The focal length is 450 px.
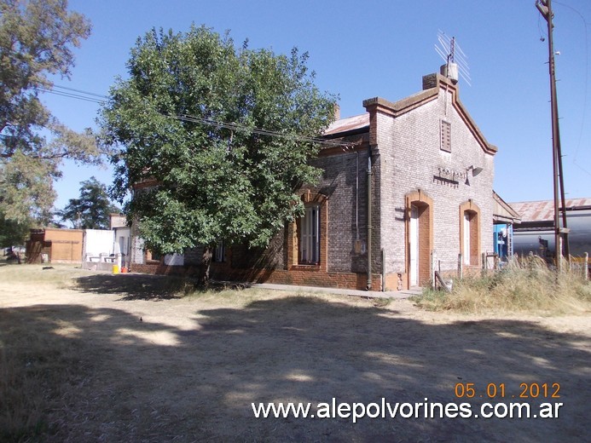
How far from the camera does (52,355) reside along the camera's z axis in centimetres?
643

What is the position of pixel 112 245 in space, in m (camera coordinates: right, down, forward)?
(-12.37, 1.65, 30.73)

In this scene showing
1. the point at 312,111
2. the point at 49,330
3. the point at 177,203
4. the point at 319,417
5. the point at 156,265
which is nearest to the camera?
the point at 319,417

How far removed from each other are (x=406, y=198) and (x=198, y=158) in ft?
23.2

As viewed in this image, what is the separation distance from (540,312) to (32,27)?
99.2 feet

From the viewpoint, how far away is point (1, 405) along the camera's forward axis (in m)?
4.51

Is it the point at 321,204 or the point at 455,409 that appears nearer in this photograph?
the point at 455,409

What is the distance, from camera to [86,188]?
55.6 meters

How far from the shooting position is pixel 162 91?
13.2 m

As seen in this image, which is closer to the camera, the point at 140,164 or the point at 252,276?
the point at 140,164

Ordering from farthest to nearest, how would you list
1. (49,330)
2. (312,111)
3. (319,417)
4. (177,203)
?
(312,111)
(177,203)
(49,330)
(319,417)

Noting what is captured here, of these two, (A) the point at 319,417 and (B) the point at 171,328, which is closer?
(A) the point at 319,417

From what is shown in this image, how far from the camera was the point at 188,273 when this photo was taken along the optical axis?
69.4ft

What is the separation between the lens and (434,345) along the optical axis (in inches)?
300

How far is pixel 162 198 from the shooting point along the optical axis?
12.6m

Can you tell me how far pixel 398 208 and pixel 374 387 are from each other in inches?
404

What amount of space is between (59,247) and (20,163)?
11478 mm

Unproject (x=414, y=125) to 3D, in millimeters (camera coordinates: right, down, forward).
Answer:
(4154, -3362, 15891)

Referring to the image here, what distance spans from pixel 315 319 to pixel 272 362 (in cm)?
403

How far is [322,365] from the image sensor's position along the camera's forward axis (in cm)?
629

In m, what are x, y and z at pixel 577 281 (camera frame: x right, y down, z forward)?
(7.29, 1.55, 11.71)

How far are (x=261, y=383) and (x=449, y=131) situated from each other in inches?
592

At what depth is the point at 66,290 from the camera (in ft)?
57.1
